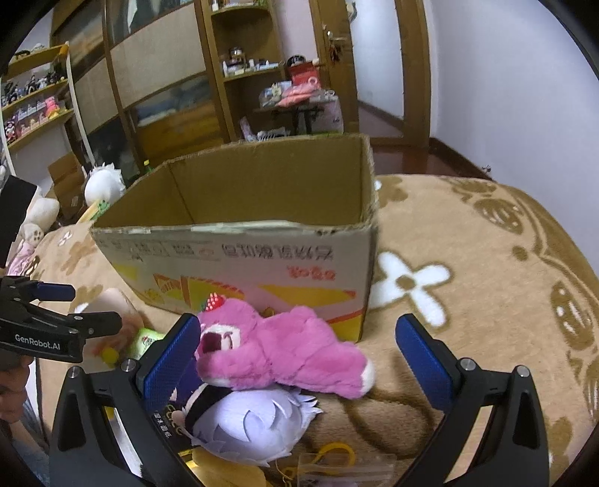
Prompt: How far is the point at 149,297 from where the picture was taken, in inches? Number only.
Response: 7.8

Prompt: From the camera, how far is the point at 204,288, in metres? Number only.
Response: 0.150

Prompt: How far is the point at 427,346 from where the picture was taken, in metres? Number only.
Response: 0.074

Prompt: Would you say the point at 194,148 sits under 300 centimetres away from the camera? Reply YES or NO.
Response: YES.

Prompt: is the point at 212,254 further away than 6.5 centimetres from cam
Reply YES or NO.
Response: YES.

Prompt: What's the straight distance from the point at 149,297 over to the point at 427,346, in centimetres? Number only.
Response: 23.8

